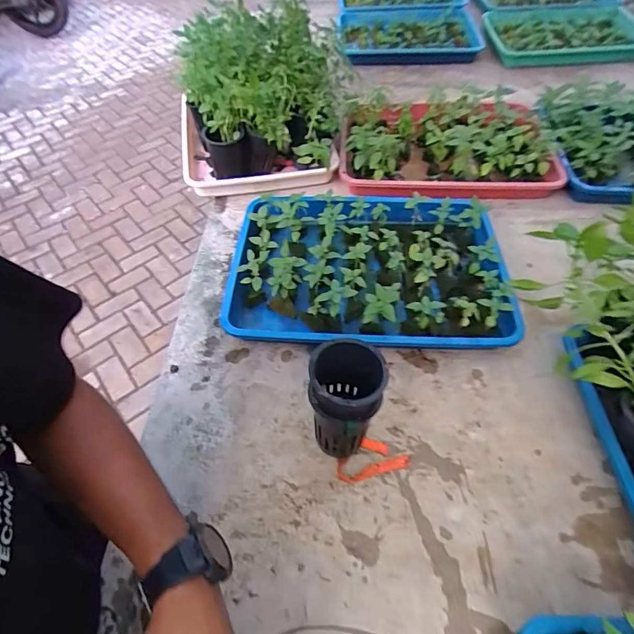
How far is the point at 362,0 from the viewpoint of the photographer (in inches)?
55.66

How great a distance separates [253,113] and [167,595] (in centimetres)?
69.5

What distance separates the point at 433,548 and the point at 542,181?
0.651 meters

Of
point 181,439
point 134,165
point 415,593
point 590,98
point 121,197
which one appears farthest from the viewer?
point 134,165

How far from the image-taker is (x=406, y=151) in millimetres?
842

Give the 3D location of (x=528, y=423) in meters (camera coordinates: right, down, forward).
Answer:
(0.260, 0.131, 0.516)

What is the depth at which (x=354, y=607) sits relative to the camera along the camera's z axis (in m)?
0.402

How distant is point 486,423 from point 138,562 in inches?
15.98

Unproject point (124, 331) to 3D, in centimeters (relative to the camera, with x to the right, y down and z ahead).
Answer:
(-82.8, 6.0, 173.4)

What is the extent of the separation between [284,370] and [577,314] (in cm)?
44.8

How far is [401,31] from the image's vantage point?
1195 mm

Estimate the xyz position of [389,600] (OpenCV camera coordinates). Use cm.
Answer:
(7.0, 27.6, 40.5)

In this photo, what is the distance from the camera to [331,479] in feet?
1.561

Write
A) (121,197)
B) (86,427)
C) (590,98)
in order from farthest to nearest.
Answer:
(121,197), (590,98), (86,427)

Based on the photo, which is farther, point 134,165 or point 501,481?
point 134,165

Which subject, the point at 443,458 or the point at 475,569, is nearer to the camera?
the point at 475,569

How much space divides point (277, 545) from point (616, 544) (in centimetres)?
34.8

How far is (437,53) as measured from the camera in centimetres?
116.9

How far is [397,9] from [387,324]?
3.907ft

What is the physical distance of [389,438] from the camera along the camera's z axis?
0.507 metres

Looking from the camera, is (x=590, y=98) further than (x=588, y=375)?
Yes

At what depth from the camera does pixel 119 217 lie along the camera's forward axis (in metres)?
2.221

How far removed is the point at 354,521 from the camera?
0.449 m
